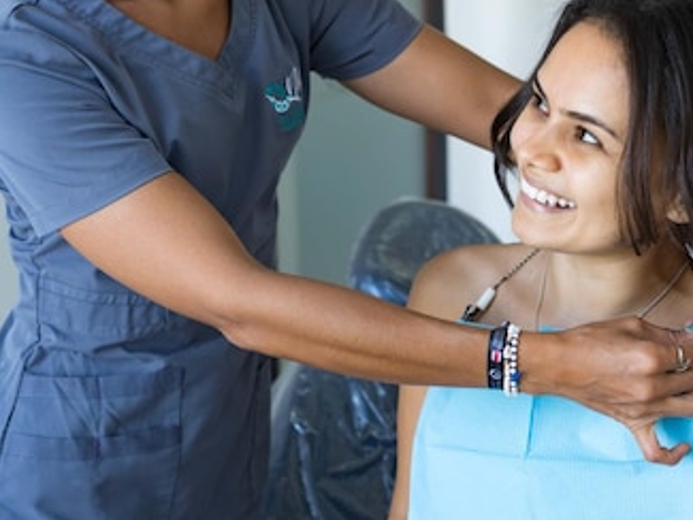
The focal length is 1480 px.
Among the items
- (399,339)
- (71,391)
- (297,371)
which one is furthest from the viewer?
(297,371)

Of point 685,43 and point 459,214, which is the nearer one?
point 685,43

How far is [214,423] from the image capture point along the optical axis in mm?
1350

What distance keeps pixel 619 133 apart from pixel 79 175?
437 mm

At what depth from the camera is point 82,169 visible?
1.13m

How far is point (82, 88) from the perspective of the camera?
3.83ft

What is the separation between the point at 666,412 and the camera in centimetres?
110

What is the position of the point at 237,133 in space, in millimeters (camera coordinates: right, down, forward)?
(-95, -111, 1299)

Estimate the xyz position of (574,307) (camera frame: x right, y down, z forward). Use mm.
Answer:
(216, 45, 1396)

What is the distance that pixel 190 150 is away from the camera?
4.12 ft

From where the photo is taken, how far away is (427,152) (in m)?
4.10

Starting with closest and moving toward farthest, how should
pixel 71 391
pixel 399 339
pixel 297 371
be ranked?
pixel 399 339
pixel 71 391
pixel 297 371

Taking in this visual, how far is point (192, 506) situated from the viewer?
1.35 meters

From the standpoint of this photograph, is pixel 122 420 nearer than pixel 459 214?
Yes

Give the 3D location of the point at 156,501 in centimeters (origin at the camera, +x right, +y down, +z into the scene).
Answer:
(-17, 21, 132)

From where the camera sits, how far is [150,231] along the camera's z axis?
1.12 metres

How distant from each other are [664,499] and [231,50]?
53 cm

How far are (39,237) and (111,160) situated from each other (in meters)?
0.16

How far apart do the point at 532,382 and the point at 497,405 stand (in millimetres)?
202

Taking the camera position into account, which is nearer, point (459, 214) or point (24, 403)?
point (24, 403)

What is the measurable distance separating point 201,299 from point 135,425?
23 centimetres

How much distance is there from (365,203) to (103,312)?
2368mm

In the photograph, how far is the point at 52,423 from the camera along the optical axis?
1.29 meters
